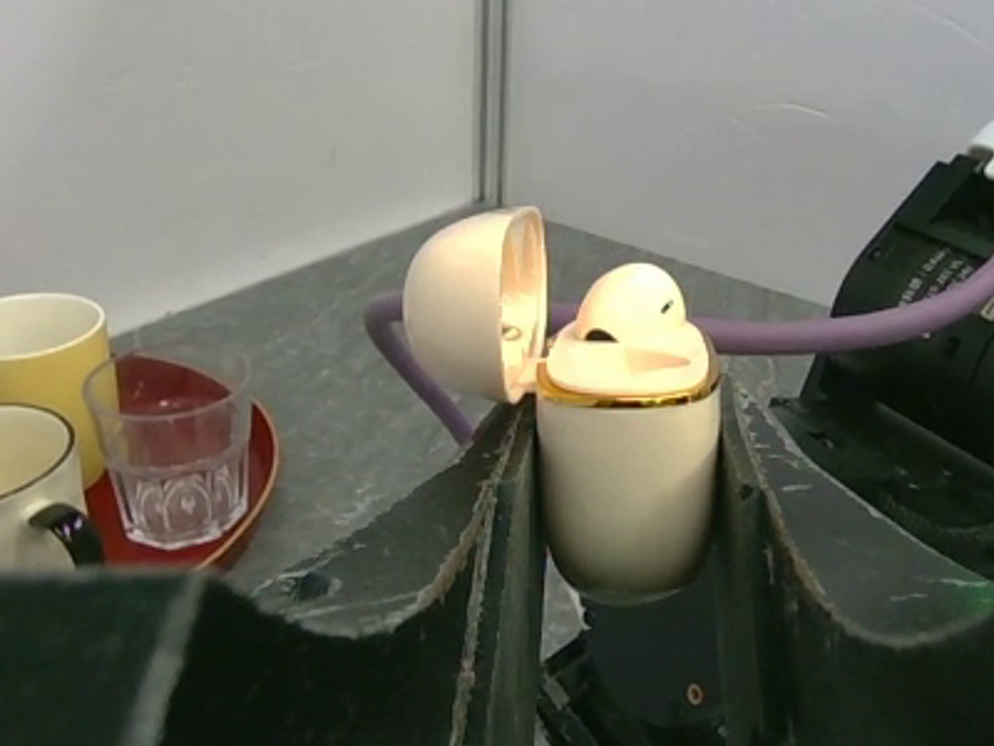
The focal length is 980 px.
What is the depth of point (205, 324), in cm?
77.0
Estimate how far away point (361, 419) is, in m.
0.667
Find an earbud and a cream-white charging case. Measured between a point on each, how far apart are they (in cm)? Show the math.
Earbud: pixel (634, 304), depth ≈ 11.9 cm
Cream-white charging case: pixel (627, 409), depth ≈ 10.8 cm
Gap in the image plane ≈ 1.1 cm
Depth gap = 11.9 - 10.8 = 1.1 cm
Straight-line distance = sqrt(gap in the image plane^2 + depth gap^2) = sqrt(1.1^2 + 1.1^2) = 1.6 cm
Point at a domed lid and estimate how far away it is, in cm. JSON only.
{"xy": [478, 277], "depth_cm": 11.1}
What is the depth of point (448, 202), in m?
1.085
